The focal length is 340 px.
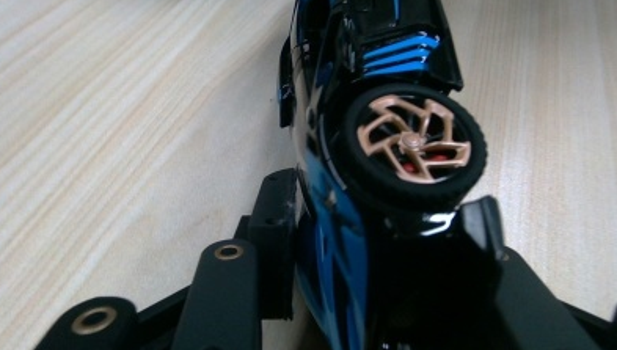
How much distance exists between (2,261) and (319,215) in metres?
0.106

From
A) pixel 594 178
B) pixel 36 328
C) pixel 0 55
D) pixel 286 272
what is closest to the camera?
pixel 286 272

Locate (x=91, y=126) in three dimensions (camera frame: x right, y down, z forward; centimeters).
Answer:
(-8.5, -1.9, 13.3)

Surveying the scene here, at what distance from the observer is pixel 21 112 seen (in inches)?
5.38

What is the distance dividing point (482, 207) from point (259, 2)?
0.160 meters

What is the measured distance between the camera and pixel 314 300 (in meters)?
0.075

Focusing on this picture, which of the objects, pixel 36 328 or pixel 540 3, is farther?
pixel 540 3

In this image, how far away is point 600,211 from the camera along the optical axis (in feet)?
0.385

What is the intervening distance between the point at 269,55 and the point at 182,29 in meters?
0.047

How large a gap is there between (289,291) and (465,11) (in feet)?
0.565

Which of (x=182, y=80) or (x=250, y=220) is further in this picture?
(x=182, y=80)

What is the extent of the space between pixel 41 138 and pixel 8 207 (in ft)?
0.096

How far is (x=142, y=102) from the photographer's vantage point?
0.459 ft

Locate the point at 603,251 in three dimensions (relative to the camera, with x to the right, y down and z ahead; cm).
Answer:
(9.6, 2.5, 11.0)

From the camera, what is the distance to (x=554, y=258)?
109mm

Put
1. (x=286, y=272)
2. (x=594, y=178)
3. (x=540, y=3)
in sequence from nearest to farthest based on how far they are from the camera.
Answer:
(x=286, y=272) < (x=594, y=178) < (x=540, y=3)

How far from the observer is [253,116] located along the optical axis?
0.137 meters

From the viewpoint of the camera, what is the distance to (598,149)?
131 millimetres

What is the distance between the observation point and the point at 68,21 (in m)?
0.167

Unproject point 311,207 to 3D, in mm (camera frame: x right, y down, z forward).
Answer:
(1, 7, 73)

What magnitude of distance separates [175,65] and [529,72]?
0.524 feet

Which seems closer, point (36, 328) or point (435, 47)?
point (435, 47)

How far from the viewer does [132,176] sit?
0.122 meters
